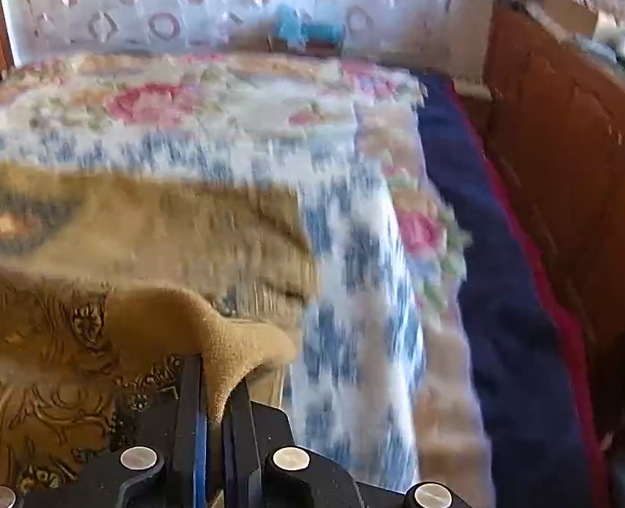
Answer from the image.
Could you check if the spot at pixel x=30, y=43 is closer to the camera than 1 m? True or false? False
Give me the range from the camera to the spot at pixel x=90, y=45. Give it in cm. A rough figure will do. The depth is 192 cm.
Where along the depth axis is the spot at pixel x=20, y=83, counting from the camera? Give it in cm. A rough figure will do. It's roughly 114 cm from the lens.
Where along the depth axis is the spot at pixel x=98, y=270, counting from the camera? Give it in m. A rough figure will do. The spot at pixel x=98, y=270 sits about 0.30 m away.
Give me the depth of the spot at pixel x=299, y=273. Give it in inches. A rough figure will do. It's roughly 13 in from the lens.
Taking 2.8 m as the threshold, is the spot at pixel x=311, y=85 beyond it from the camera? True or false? False
